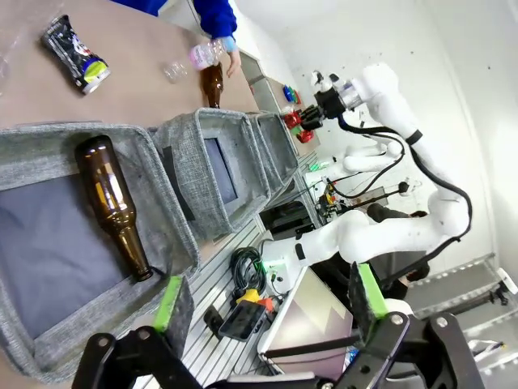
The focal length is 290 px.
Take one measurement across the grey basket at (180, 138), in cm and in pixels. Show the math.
True span ≈ 21.9 cm
Opposite edges: (194, 113), (240, 228)
Span in pixels = √((240 − 194)² + (228 − 113)²) = 124 px
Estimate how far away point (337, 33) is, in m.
2.93
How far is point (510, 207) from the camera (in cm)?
232.7
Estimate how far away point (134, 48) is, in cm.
52.8
